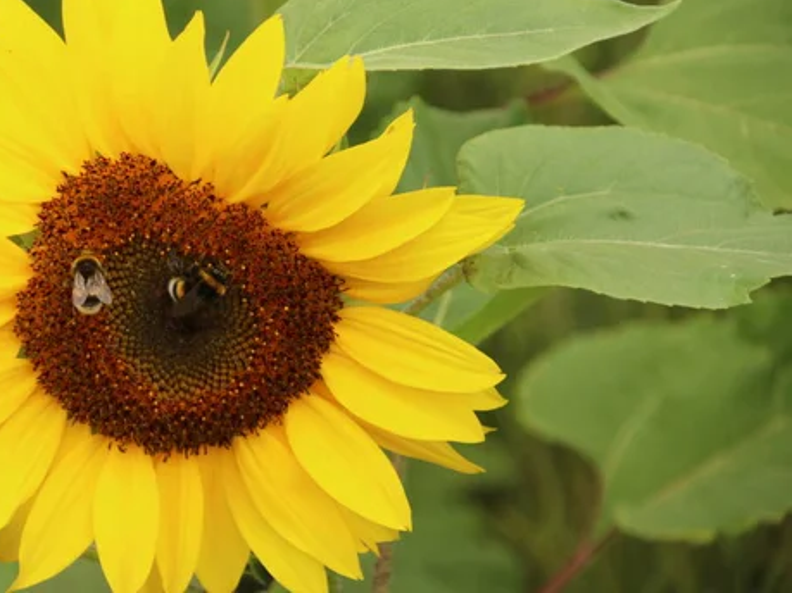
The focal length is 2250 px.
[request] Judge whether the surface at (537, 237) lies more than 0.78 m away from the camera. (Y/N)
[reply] N
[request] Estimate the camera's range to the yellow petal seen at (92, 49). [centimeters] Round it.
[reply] 60 cm
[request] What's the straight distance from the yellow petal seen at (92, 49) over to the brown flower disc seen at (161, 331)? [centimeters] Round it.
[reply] 9 cm
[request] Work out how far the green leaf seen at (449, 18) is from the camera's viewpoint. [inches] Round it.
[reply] 24 in
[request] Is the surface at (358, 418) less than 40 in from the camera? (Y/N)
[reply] Y
